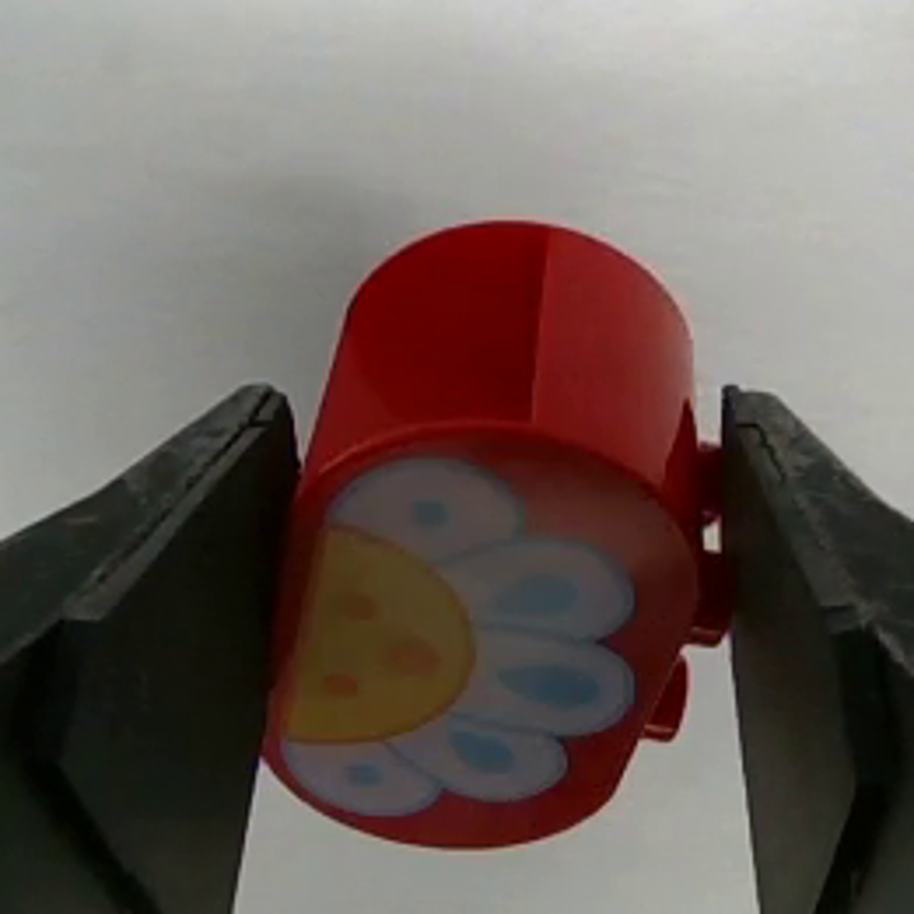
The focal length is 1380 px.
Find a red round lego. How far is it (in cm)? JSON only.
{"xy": [492, 614], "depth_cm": 12.8}
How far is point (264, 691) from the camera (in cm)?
12.7
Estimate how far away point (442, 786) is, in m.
0.141
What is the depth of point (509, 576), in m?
0.126
